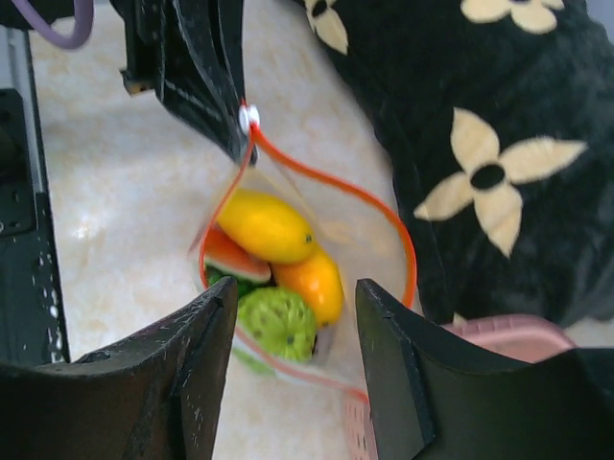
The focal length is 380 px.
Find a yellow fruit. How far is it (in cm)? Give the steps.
Pixel: (254, 218)
Opposite edges: (227, 201), (309, 255)
Size in pixels = sqrt((309 - 227)**2 + (255 - 201)**2) = 98 px
True size ~ 9.0 cm
Distance from the camera = focal length * true size / size in pixels = 380 * 9.0 / 98 = 34.9 cm
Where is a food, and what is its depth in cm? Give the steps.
Pixel: (278, 318)
Opposite edges: (253, 292), (311, 356)
Size in pixels = sqrt((311 - 253)**2 + (356 - 292)**2) = 86 px
True size ~ 8.0 cm
Distance from the camera = focal length * true size / size in pixels = 380 * 8.0 / 86 = 35.3 cm
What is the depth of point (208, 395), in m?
0.102
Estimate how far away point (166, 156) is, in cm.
49.0
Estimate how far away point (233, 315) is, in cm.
13.9
